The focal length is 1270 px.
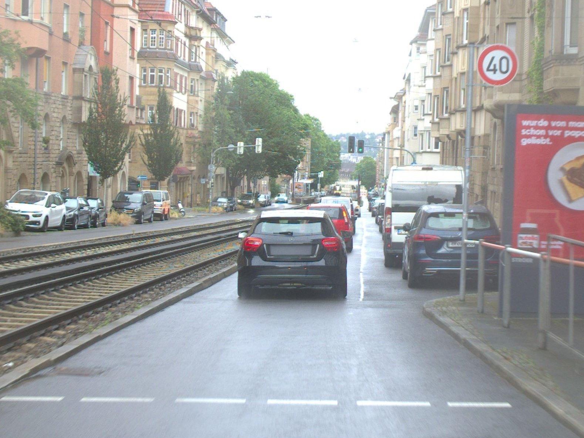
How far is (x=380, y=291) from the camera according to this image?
69.7ft

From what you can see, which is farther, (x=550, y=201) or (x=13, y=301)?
(x=13, y=301)

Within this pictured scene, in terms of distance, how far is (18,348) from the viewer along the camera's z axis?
43.9 ft

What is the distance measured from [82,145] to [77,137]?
31.6 inches

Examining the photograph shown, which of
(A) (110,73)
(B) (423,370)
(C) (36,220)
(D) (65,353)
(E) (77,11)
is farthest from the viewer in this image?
(A) (110,73)

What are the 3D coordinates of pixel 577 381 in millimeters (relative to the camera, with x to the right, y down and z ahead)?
(2270, 1278, 10069)

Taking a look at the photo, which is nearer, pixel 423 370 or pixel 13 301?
pixel 423 370

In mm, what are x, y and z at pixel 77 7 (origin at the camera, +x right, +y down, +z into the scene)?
(-12565, -12295, 74087)

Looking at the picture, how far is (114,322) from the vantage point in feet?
48.6

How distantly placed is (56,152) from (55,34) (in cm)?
732

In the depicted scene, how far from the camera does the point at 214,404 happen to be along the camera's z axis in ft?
30.6

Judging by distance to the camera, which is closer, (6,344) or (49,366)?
(49,366)

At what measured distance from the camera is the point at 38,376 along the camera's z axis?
10898mm

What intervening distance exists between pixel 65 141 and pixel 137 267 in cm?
4533

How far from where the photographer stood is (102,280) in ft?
76.8

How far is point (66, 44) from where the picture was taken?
232 ft

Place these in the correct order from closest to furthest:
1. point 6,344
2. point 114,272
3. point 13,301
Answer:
point 6,344 < point 13,301 < point 114,272

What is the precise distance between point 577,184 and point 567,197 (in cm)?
19

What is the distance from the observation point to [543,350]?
12.1m

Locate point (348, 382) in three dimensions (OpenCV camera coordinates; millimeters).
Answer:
(466, 1348, 10514)

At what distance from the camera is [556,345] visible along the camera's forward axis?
11940 millimetres

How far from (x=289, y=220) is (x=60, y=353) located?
7420 mm

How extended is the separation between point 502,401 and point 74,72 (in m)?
66.8
